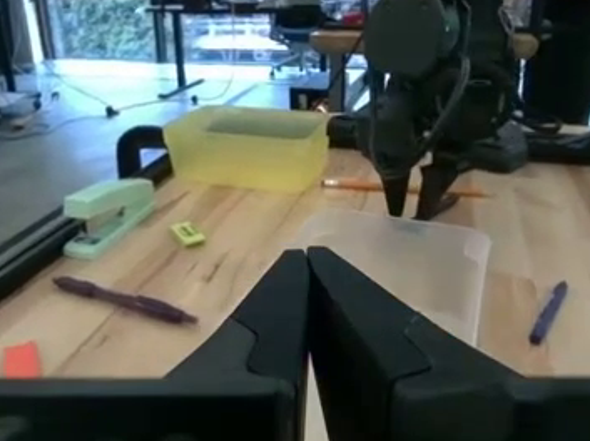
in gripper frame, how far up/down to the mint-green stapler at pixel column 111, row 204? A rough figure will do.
Down 6 in.
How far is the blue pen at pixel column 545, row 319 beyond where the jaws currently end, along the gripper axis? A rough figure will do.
About 9 in.
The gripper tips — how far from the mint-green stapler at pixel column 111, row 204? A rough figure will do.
About 17 in.
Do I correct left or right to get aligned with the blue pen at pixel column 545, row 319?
Right.
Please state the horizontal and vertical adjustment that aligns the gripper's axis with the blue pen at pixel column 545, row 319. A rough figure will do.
Right 8 in, then down 7 in.
